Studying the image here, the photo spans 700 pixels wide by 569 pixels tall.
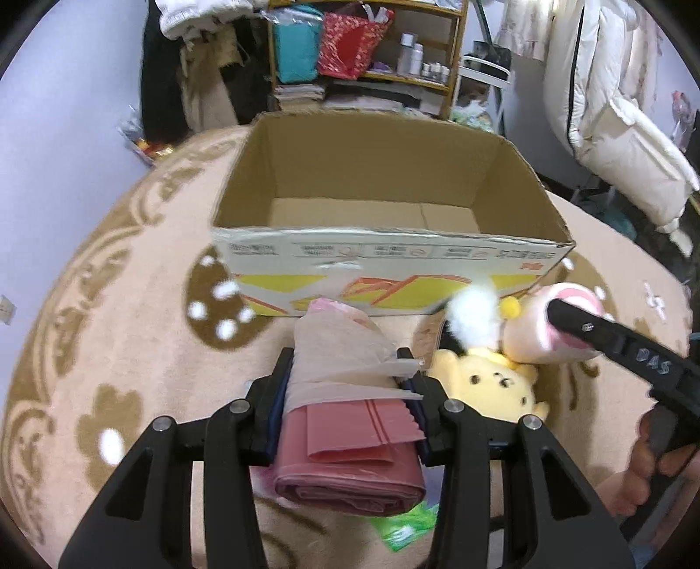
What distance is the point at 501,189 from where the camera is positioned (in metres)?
0.23

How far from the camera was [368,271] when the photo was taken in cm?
15.9

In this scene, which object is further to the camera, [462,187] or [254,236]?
[462,187]

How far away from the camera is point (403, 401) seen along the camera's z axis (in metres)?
0.08

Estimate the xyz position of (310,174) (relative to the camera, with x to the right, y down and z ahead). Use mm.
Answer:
(-36, -112, 255)

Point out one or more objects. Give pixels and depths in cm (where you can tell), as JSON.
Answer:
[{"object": "yellow plush dog", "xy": [495, 385], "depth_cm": 15.7}, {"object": "open cardboard box", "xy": [394, 258], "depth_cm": 14.9}, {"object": "green packet", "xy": [403, 530]}]

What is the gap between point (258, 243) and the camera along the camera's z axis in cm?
13.0

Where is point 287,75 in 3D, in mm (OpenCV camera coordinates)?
(-218, -773, 751)

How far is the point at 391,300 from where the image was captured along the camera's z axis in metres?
0.20

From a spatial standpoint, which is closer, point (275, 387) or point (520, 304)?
point (275, 387)

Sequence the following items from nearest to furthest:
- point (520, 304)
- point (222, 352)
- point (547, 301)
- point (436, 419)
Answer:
point (436, 419), point (547, 301), point (520, 304), point (222, 352)

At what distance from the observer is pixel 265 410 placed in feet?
0.24

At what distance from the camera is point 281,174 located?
9.83 inches

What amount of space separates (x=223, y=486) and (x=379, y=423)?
1.80 inches

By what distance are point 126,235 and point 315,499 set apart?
0.39m

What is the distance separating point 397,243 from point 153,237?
291 mm

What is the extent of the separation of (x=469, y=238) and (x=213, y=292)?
0.691ft

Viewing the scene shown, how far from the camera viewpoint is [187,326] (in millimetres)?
207
